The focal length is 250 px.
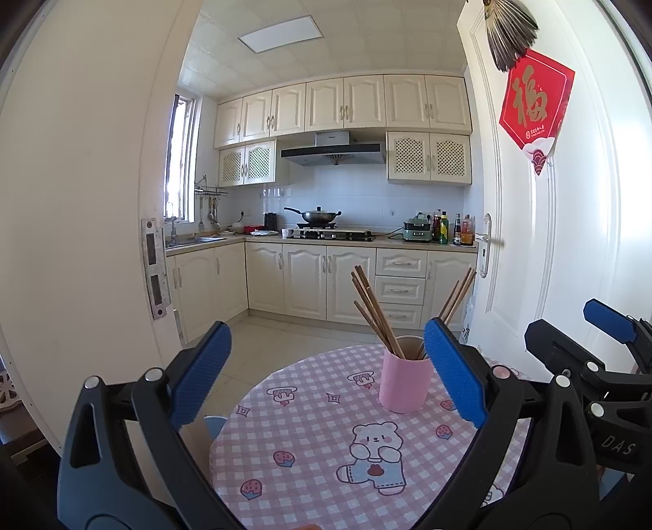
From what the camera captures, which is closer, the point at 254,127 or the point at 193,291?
the point at 193,291

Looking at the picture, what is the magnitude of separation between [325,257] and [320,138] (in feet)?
3.488

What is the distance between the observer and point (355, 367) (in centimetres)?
46.9

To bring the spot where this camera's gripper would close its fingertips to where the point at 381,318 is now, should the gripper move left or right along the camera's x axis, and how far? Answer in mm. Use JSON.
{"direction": "right", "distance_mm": 71}

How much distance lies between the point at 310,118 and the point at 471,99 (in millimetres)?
1444

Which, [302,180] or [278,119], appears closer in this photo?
[278,119]

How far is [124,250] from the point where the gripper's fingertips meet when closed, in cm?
26.6

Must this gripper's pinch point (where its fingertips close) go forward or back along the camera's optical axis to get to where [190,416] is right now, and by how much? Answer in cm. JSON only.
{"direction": "back", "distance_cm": 6.6}

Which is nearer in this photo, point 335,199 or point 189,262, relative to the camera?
point 189,262

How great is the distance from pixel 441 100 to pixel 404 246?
51.76 inches

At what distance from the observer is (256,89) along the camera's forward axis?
2165 millimetres

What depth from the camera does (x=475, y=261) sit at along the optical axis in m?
1.704

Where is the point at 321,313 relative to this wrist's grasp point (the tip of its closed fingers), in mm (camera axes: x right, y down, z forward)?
(-57, 501, 2015)

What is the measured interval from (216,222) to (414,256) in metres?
2.049

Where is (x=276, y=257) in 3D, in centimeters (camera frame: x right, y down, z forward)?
(-45.0, 5.5, 218.0)

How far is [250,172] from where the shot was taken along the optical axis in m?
2.447

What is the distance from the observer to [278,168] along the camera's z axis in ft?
7.887

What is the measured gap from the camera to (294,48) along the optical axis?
1488mm

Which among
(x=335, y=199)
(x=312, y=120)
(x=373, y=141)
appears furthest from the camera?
(x=335, y=199)

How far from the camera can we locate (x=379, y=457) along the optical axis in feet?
0.794

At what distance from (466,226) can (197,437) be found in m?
2.090

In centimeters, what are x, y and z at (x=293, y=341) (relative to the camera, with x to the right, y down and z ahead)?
(-27.2, 70.6, 188.1)

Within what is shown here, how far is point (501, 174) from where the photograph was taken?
0.712m

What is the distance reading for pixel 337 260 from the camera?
2027 millimetres

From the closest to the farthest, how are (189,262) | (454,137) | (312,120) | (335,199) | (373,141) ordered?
(189,262) < (454,137) < (312,120) < (373,141) < (335,199)

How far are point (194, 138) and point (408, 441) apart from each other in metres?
2.806

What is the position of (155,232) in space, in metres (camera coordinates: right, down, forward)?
(-0.239, -0.026, 0.289)
